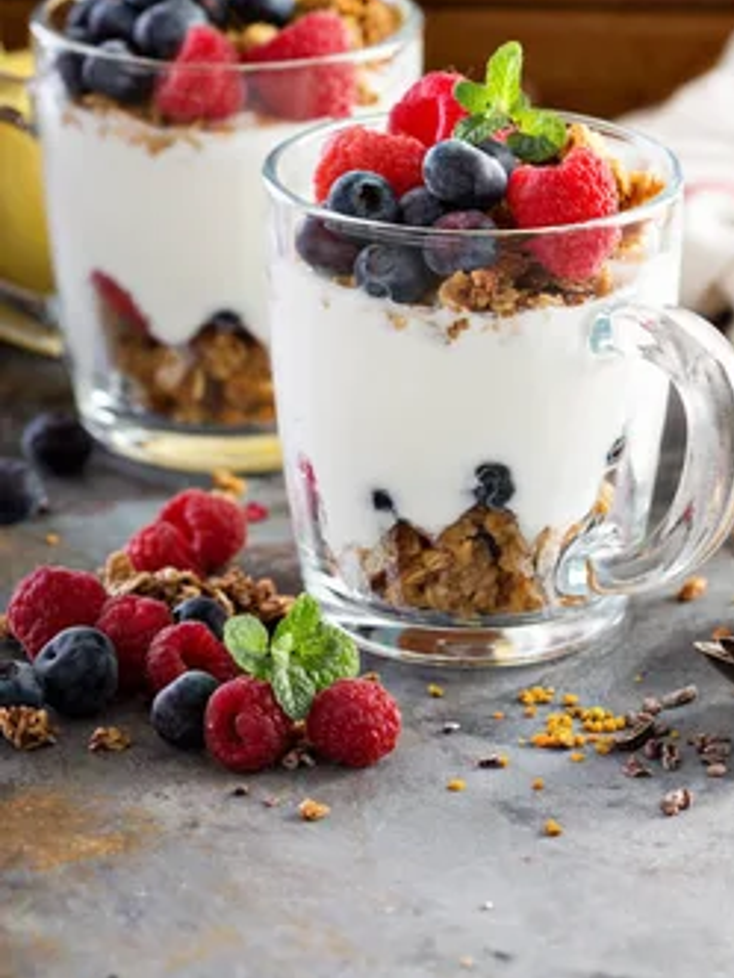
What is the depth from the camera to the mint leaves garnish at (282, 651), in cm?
78.3
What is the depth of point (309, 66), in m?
0.897
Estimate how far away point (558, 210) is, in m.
0.793
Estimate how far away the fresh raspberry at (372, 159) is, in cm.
80.8
